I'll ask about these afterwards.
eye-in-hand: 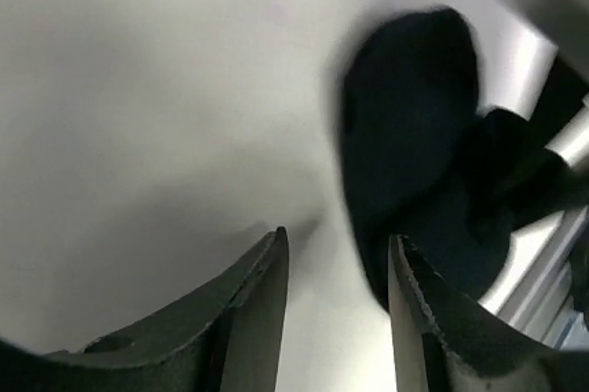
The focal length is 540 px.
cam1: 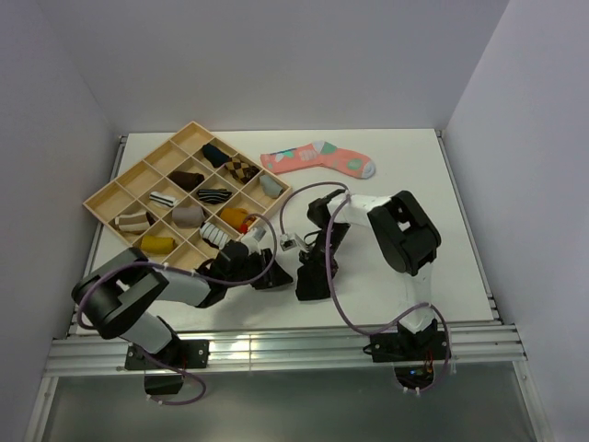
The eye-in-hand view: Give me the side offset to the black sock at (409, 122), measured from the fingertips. 0.9 inches to the right, roughly.
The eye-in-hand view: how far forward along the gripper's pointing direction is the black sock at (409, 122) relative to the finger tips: It's 2.2 inches.
